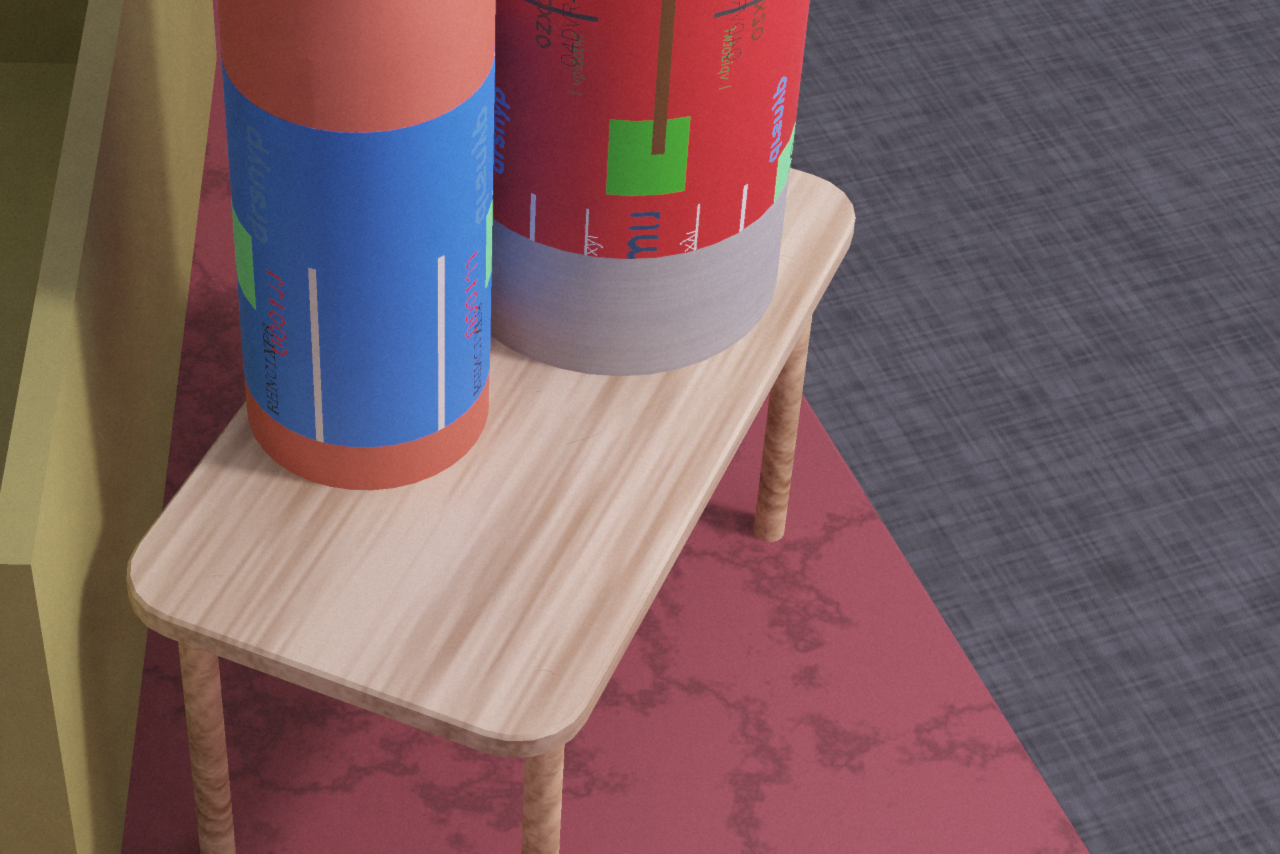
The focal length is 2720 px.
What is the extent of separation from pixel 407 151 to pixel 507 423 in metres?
0.109

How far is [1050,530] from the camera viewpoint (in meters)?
1.762

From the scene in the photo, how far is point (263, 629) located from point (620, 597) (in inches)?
3.30

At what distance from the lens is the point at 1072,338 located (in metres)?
1.894

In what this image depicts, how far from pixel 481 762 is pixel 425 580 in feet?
0.427

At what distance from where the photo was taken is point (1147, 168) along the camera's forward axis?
2031mm

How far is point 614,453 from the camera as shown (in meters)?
0.677

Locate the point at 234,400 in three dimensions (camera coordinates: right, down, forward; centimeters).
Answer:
(-12.8, -0.8, 85.7)

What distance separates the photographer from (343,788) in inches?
29.61

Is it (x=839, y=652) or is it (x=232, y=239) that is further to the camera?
(x=232, y=239)

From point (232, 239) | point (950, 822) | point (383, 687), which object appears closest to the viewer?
point (383, 687)

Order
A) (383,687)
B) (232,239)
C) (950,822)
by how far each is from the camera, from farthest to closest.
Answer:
(232,239) → (950,822) → (383,687)

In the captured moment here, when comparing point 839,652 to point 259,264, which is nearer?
point 259,264

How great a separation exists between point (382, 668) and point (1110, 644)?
3.707ft

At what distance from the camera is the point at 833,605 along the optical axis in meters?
0.809

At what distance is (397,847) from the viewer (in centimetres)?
73.9

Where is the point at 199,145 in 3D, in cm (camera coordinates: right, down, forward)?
(-14.9, -9.5, 92.3)

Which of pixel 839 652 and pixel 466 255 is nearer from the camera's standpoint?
pixel 466 255

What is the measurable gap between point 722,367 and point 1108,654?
1.036m

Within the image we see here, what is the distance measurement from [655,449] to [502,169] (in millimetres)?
79

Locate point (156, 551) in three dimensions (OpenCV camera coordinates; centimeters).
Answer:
(-11.5, 3.0, 64.6)

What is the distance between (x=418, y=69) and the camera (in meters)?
0.579

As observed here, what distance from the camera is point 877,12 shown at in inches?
84.75
